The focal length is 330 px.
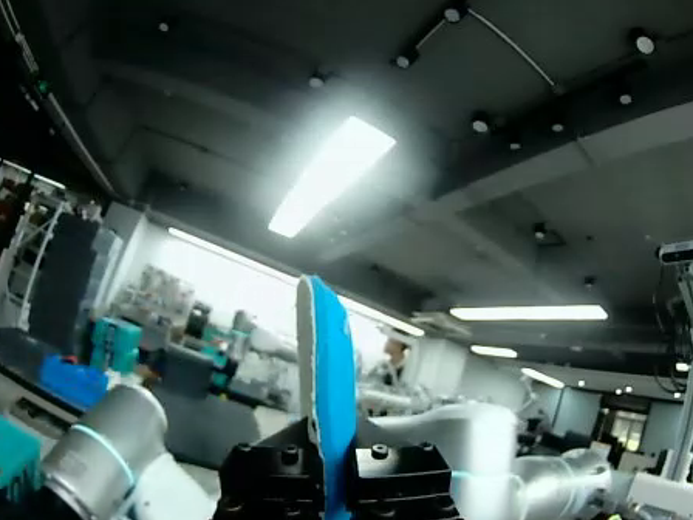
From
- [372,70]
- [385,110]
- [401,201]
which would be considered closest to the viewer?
[372,70]

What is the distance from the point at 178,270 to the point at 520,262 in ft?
16.724

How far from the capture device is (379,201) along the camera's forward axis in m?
3.464

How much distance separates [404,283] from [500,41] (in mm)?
4509

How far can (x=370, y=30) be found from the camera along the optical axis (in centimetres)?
177.2

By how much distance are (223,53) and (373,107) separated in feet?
4.455

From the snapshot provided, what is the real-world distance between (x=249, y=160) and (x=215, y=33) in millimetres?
1681

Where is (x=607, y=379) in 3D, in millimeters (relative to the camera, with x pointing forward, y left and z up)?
(4635, -5243, -2154)

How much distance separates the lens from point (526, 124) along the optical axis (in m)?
1.885

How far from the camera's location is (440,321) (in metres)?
5.275

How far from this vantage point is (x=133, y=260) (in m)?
4.844

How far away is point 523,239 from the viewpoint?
3.345 m

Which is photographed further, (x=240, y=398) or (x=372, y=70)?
(x=240, y=398)

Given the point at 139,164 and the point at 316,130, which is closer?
the point at 316,130

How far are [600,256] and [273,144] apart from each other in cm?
368.0

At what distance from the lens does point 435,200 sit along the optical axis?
2722 mm

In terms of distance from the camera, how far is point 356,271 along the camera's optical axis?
538.7cm

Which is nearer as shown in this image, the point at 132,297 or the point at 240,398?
the point at 240,398

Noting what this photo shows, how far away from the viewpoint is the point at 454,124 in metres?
2.271

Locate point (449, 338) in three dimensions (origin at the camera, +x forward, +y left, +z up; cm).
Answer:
(545.1, -182.5, -134.0)

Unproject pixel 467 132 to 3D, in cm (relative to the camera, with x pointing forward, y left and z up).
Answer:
(227.9, -93.4, 100.5)

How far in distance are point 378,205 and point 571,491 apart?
3313 millimetres

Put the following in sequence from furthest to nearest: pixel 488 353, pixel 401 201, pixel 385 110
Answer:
pixel 488 353
pixel 401 201
pixel 385 110
